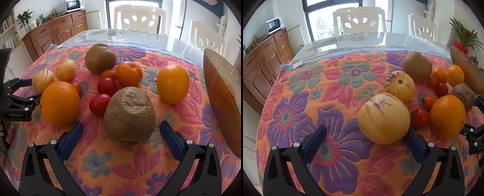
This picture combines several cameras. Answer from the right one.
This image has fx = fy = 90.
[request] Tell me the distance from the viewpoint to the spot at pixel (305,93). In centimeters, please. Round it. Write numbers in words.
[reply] fifteen centimetres
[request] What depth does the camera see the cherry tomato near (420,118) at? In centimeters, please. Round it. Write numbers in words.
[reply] ten centimetres
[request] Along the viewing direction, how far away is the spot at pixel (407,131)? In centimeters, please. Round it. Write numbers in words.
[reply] eight centimetres
